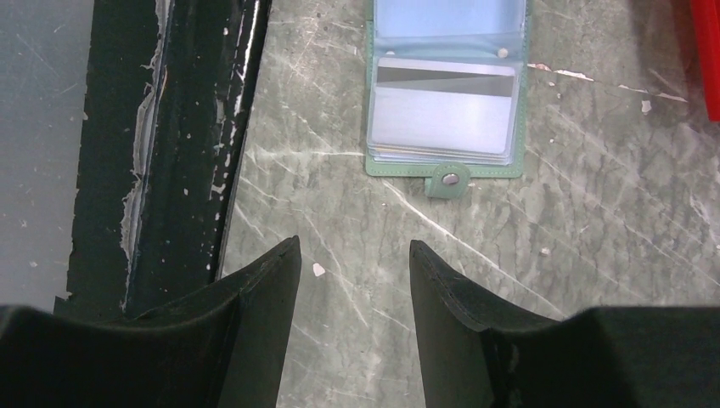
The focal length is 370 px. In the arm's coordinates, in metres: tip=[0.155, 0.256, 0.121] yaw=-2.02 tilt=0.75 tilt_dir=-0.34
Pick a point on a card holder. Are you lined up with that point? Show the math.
Card holder: pixel (446, 46)
Spot straight below the gripper: (376, 208)
Gap right in the picture ≈ 0.046 m
Gap up in the picture ≈ 0.105 m
Picture right, in the arm's axes = (cos(yaw), sin(yaw)) = (cos(-2.02), sin(-2.02)) = (-0.434, -0.901)
Picture up, in the arm's axes = (-sin(yaw), cos(yaw)) = (0.901, -0.434)
Move = gap right × picture right + gap up × picture up = 0.046 × (-0.434, -0.901) + 0.105 × (0.901, -0.434) = (0.075, -0.087) m
Goal = tip + move = (0.155, 0.256) + (0.075, -0.087) = (0.230, 0.169) m
Distance to move = √(0.075² + (-0.087)²) = 0.115 m
Lined up (within 0.02 m)? 0.115 ≥ 0.02, so no
